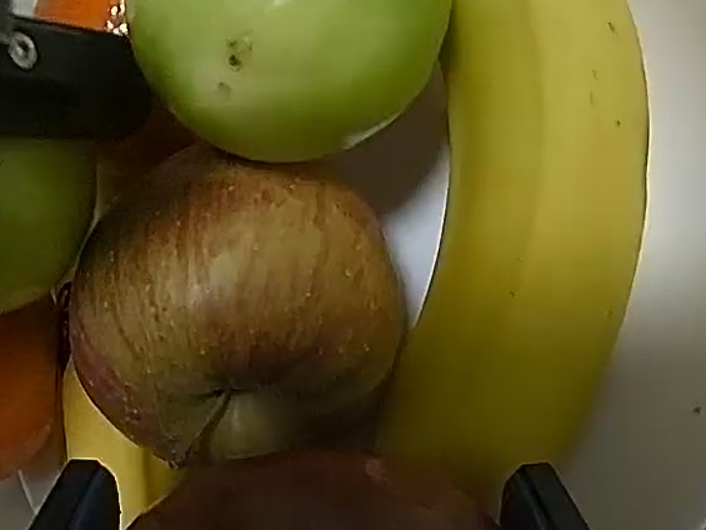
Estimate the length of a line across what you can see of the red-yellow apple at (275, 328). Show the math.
Actual size ≈ 5.7 cm
Opposite edges: (73, 281), (397, 357)
Apparent size = √((397 − 73)² + (357 − 281)²) = 333 px
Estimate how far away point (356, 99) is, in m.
0.106
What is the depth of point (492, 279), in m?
0.125
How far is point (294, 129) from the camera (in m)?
0.107
